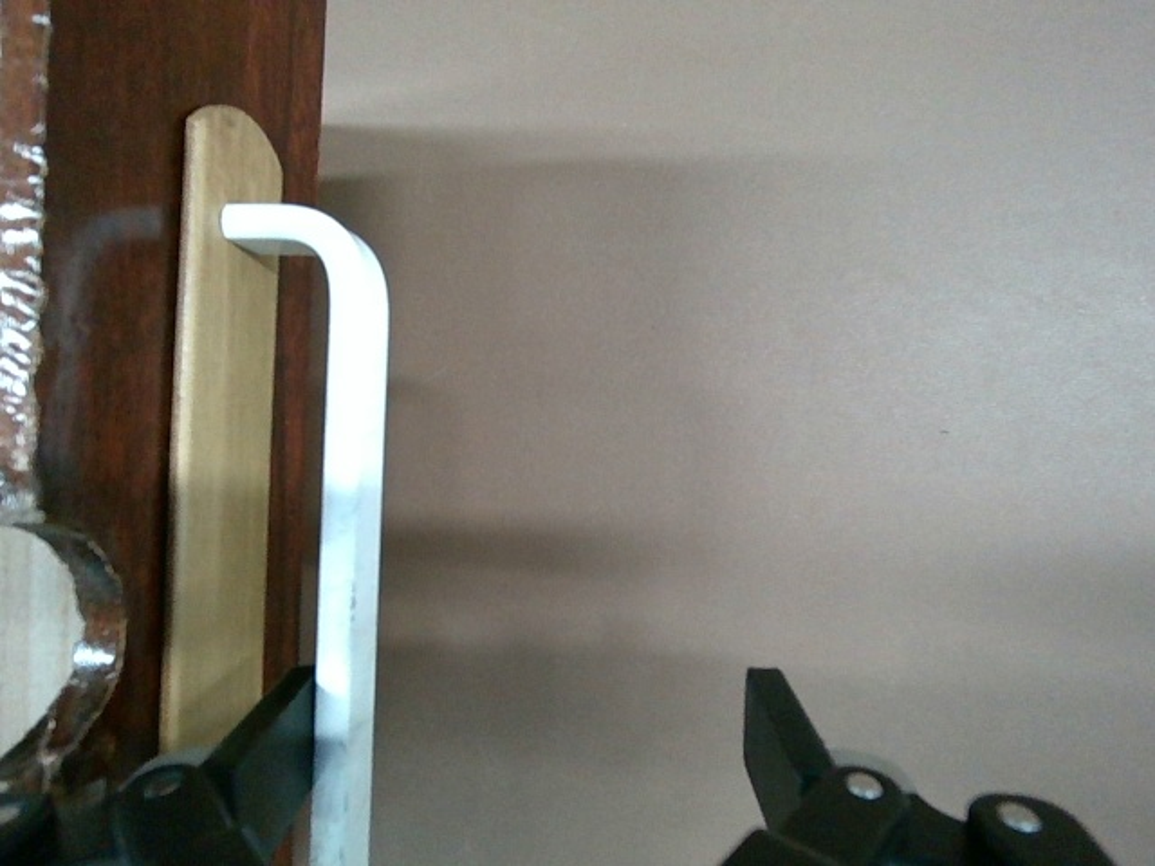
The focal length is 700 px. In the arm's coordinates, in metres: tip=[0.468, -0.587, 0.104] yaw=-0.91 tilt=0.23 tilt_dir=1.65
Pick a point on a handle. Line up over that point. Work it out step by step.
Handle: pixel (352, 524)
Going straight down, the gripper lands at: (613, 607)
Error right in the image ≈ -0.025 m
Error up in the image ≈ 0.046 m
Image right, in the arm's axes = (cos(yaw), sin(yaw)) = (cos(-0.91), sin(-0.91)) = (0.614, -0.790)
Image up, in the arm's axes = (-sin(yaw), cos(yaw)) = (0.790, 0.614)
Move = error right * image right + error up * image up = -0.025 * (0.614, -0.790) + 0.046 * (0.790, 0.614) = (0.021, 0.048) m
New position = tip + move = (0.468, -0.587) + (0.021, 0.048) = (0.489, -0.539) m
Distance to move = sqrt(0.021^2 + 0.048^2) = 0.052 m
Lined up before the move (within 0.02 m)? 0.052 >= 0.02, so no
